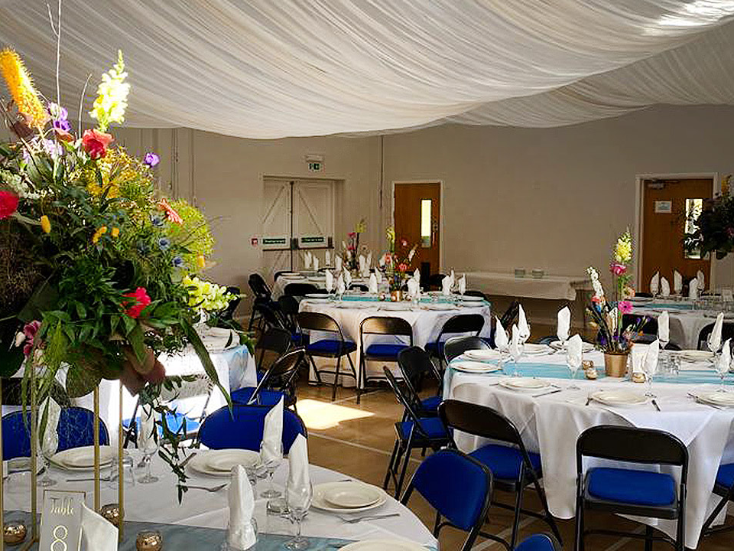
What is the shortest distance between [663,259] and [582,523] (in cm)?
911

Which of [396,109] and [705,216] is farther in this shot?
[705,216]

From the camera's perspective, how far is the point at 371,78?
5.31m

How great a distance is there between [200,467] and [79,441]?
37.4 inches

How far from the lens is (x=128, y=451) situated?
3.28 m

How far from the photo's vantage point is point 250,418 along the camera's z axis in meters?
3.92

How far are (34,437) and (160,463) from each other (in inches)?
35.6

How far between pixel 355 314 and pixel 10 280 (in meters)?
6.19

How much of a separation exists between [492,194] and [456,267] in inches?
58.0

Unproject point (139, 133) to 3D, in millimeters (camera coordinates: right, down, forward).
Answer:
(-3354, -2091, 11956)

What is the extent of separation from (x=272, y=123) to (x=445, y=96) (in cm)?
161

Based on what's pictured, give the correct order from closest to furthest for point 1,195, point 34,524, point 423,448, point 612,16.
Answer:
point 1,195 → point 34,524 → point 612,16 → point 423,448

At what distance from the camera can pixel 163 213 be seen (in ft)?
7.42

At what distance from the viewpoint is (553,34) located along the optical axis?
14.9 ft

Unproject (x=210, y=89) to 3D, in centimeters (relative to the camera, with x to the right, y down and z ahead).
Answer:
(-108, -128, 558)

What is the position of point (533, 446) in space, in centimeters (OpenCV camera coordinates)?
(93, 96, 456)

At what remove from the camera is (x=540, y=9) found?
421 cm

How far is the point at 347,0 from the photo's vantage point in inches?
159

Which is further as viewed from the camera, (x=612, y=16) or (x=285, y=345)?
(x=285, y=345)

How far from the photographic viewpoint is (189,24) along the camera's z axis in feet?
14.6

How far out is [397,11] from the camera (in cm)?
412

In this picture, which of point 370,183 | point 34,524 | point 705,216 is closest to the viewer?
point 34,524

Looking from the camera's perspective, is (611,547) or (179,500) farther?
(611,547)
